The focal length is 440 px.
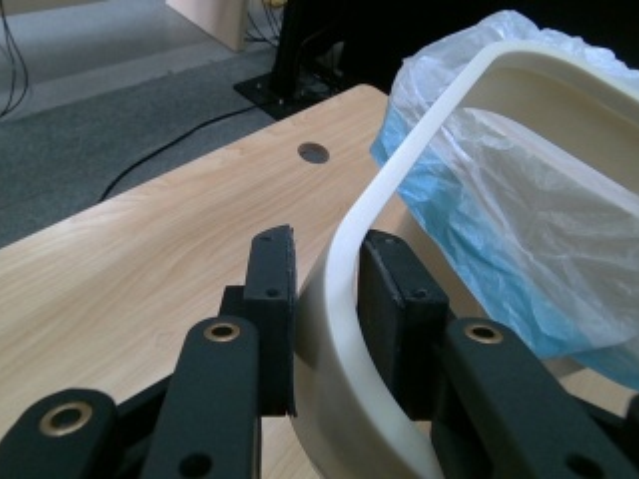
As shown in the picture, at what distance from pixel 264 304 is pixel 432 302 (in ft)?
0.097

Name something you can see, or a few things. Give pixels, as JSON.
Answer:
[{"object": "bag", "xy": [566, 240]}]

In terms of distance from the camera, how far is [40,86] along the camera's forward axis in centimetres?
159.4

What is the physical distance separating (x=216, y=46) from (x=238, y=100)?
0.460 meters

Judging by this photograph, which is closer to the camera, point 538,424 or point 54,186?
point 538,424

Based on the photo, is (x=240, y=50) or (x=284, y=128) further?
(x=240, y=50)

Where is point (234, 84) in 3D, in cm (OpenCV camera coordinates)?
(-37.8, -68.6, 189.8)

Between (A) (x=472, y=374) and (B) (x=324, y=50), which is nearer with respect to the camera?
(A) (x=472, y=374)

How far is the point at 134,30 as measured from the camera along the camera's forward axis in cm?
200.4

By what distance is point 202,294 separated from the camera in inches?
18.00

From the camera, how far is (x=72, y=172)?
1364 millimetres

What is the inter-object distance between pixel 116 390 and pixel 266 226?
0.829 ft

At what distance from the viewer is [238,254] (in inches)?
19.77

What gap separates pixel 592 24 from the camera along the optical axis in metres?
1.136

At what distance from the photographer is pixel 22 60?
166.3cm

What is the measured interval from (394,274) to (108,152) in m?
1.595

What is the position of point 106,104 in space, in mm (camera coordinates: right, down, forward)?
(-824, -523, 1618)

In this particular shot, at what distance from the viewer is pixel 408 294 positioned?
7.9 cm
